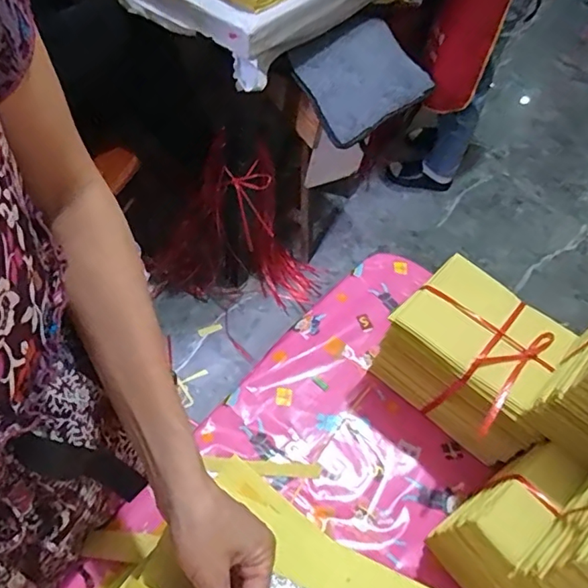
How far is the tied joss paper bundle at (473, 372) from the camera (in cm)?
56.4
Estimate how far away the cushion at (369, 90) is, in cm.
123.5
